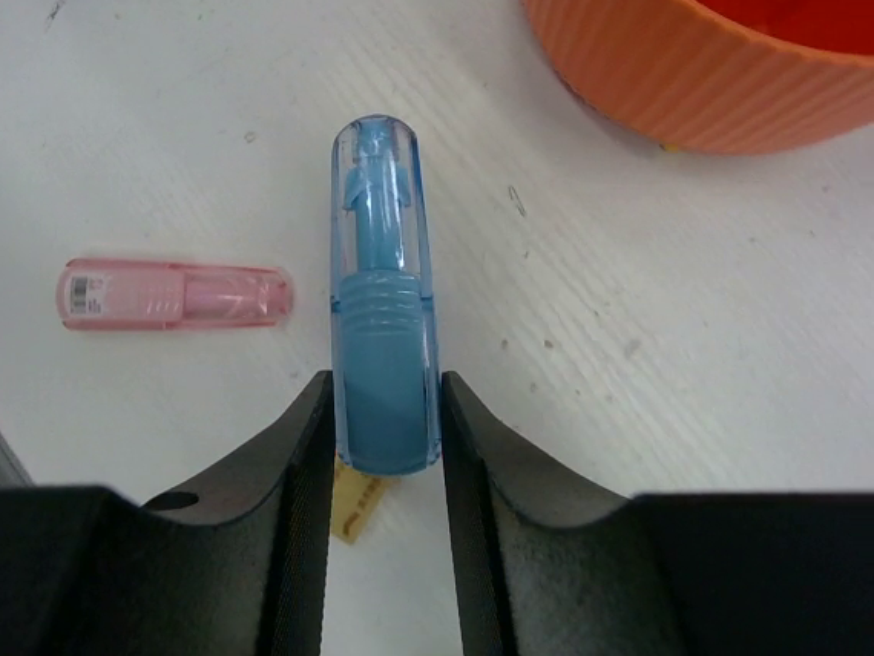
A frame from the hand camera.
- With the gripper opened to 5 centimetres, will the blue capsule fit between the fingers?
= Yes.
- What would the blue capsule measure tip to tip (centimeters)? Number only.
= 8.2
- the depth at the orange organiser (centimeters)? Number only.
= 14.1
